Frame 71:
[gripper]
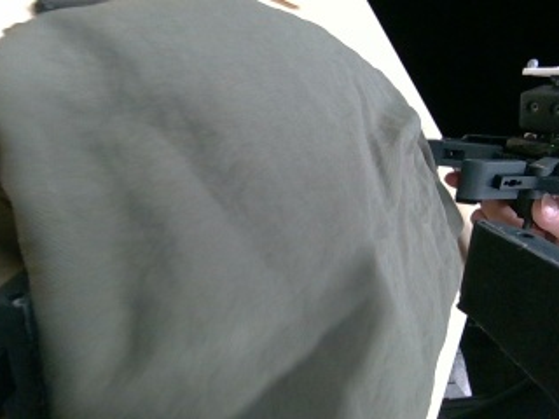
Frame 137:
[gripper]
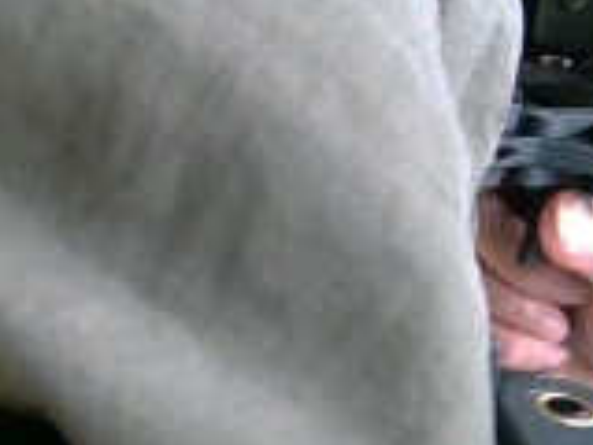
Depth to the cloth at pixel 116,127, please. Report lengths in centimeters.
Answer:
Estimated at 6.4 centimetres.
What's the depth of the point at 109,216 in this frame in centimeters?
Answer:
Its depth is about 6.5 centimetres.
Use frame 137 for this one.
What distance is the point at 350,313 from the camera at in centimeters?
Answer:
6.5 centimetres.
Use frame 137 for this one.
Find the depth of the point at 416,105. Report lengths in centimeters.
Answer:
I'd estimate 7.2 centimetres.
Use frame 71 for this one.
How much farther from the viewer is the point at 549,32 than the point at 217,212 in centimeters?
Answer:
Something like 96.9 centimetres.
